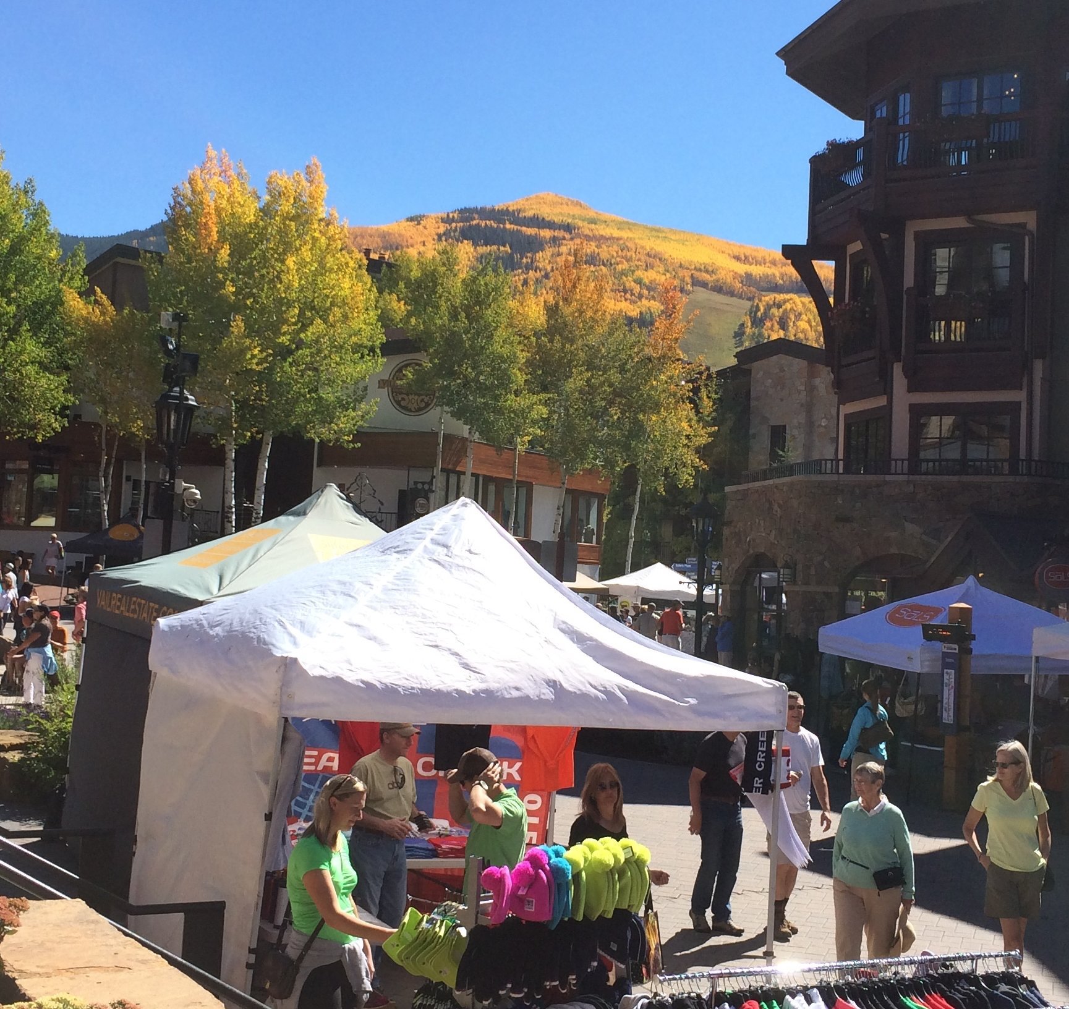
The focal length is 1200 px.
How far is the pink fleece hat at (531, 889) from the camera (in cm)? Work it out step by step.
Opposite edges: (533, 847), (530, 921)
Real size ≈ 31.9 cm
Size in the image = √((533 - 530)² + (921 - 847)²) = 74 px
Depth = focal length · real size / size in the image = 1200 · 31.9 / 74 = 517.3 cm
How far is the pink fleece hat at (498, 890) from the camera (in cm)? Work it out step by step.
Opposite edges: (490, 865), (499, 924)
Real size ≈ 25.4 cm
Size in the image = √((499 - 490)² + (924 - 865)²) = 60 px
Depth = focal length · real size / size in the image = 1200 · 25.4 / 60 = 508.0 cm
